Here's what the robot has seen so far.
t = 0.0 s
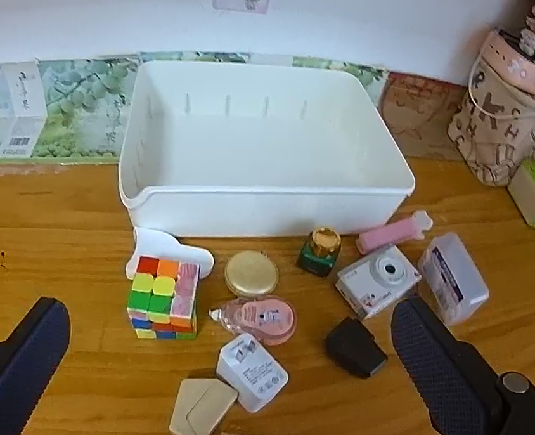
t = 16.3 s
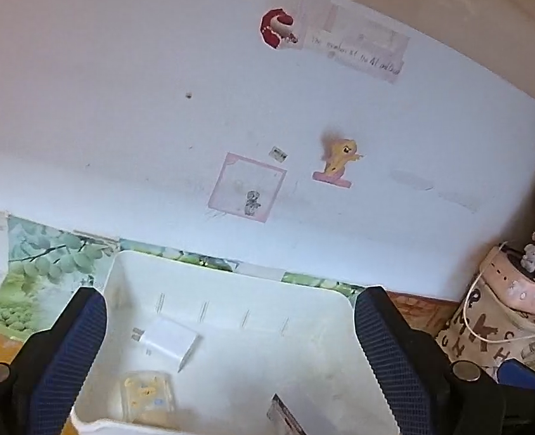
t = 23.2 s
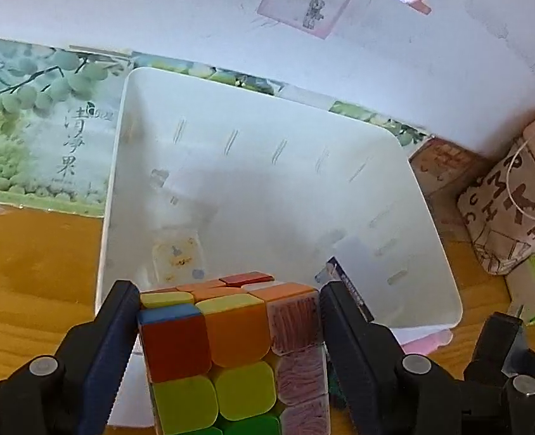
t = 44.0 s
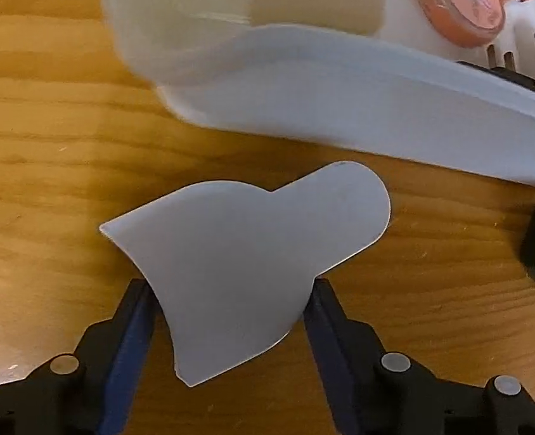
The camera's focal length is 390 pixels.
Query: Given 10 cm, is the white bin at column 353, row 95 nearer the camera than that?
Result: yes
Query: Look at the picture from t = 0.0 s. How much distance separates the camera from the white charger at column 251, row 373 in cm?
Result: 28.0
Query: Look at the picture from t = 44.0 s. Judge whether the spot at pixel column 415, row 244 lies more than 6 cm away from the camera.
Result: yes
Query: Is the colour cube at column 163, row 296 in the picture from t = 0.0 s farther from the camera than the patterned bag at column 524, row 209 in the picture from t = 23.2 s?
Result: no
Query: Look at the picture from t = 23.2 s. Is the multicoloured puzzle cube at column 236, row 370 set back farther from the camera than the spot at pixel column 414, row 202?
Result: no
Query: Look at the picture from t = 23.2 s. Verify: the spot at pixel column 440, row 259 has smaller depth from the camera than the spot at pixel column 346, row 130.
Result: yes
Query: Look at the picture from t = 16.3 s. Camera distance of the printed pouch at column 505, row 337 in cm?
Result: 46.8
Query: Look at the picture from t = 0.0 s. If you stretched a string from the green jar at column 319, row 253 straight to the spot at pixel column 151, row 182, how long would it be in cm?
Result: 21.8
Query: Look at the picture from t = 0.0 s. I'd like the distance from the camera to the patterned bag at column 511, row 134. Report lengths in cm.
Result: 50.1
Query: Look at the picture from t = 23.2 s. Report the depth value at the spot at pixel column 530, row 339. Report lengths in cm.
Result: 50.5
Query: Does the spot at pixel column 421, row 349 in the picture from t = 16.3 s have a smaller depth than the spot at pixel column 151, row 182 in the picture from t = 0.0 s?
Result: yes
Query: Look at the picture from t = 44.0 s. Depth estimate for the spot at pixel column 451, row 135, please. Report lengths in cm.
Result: 9.4
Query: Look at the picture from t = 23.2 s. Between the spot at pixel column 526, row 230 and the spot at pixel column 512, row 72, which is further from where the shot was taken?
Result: spot at pixel column 526, row 230
